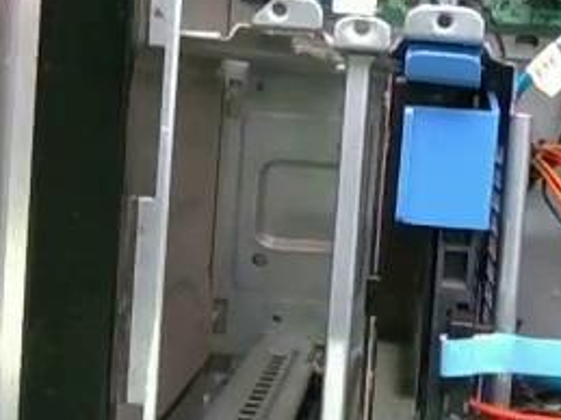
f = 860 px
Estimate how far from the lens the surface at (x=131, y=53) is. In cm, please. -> 17.8 centimeters.
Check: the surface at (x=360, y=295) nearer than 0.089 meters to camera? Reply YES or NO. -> NO.
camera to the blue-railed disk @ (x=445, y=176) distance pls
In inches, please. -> 7.3 inches.
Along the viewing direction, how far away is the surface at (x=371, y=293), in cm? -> 19.7 centimeters.
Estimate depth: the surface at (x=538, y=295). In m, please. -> 0.339 meters.
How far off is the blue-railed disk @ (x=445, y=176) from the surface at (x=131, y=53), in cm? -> 7.1 centimeters.
